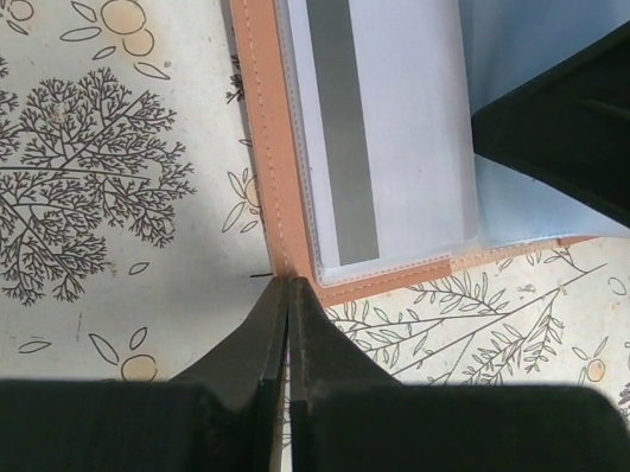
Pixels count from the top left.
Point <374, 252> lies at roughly 0.154 m from the camera.
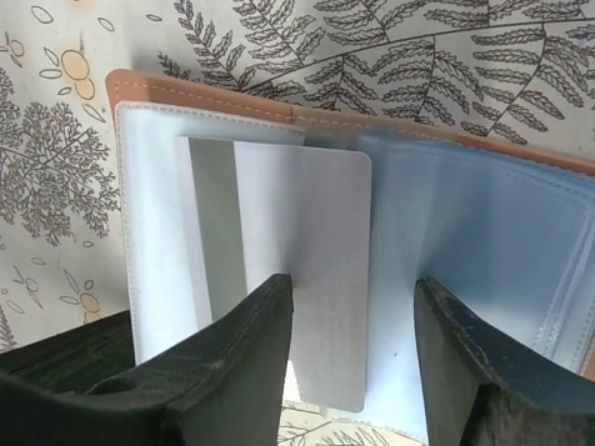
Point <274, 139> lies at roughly 0.143 m from the camera.
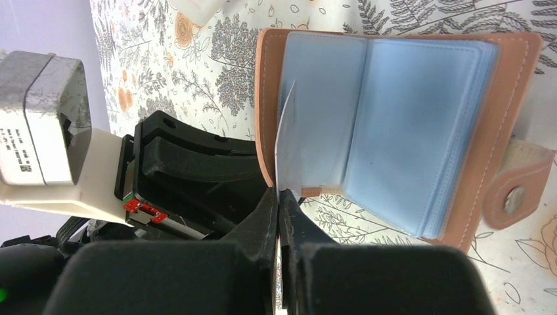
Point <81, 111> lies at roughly 0.124 m from the camera.
